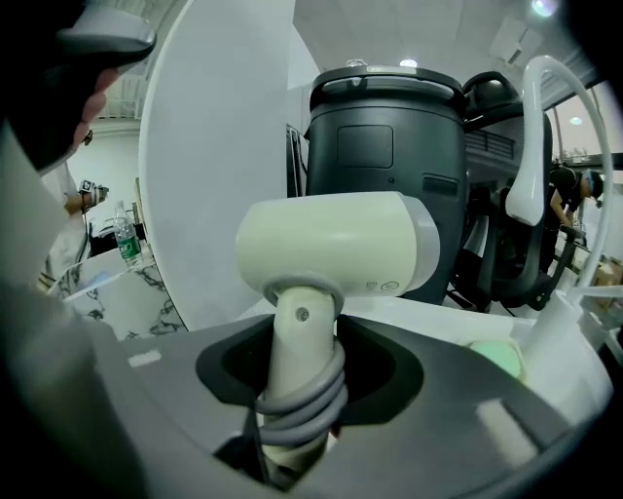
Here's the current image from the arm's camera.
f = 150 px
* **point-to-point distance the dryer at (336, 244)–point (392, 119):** 47.6 centimeters
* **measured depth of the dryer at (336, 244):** 7.5 centimeters
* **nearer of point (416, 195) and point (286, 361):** Point (286, 361)
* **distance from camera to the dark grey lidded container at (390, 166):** 35.4 centimeters
